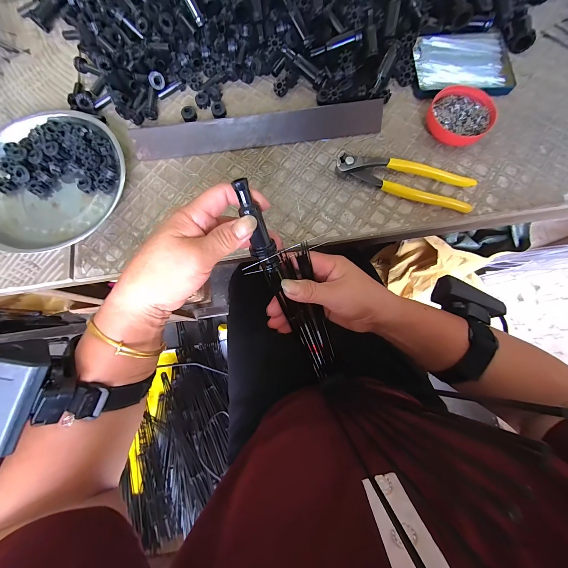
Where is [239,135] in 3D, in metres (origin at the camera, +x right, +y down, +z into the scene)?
(-0.057, -0.191, 0.323)

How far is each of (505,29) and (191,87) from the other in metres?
0.464

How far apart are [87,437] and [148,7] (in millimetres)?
508

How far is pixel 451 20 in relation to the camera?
0.360 m

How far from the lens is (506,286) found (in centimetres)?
84.1

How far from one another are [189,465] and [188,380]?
10.90 inches

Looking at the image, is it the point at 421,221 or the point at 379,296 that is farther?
the point at 421,221

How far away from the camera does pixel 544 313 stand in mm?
740

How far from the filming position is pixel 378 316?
0.246 m

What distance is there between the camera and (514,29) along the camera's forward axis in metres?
0.362

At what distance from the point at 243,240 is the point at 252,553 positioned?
0.206 metres

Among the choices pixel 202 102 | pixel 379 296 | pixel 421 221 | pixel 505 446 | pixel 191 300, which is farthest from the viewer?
pixel 191 300

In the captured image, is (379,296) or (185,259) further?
(379,296)

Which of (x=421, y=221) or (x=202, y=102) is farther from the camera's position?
(x=202, y=102)

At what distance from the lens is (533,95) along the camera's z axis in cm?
35.3

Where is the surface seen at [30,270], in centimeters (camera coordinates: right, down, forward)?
(-30.3, -1.7, 30.0)

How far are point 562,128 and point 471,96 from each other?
0.443 feet

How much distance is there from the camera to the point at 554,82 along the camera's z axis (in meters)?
0.358

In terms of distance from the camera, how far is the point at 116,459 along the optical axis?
0.226 m

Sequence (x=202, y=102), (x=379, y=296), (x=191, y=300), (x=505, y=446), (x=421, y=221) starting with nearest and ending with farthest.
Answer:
(x=505, y=446), (x=379, y=296), (x=421, y=221), (x=202, y=102), (x=191, y=300)

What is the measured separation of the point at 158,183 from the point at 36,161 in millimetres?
147

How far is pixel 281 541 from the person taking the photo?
6.00 inches

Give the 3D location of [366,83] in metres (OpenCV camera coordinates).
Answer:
(0.109, -0.265, 0.332)
